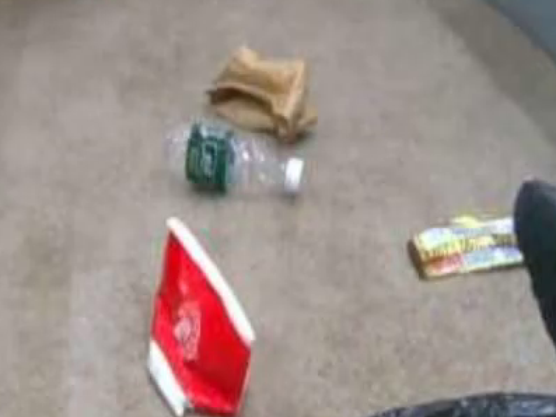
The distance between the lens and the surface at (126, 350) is 27in.
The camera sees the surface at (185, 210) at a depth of 34in.
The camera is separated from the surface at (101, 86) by 45in.
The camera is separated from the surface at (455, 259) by 31in.
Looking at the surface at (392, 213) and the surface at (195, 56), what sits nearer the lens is the surface at (392, 213).
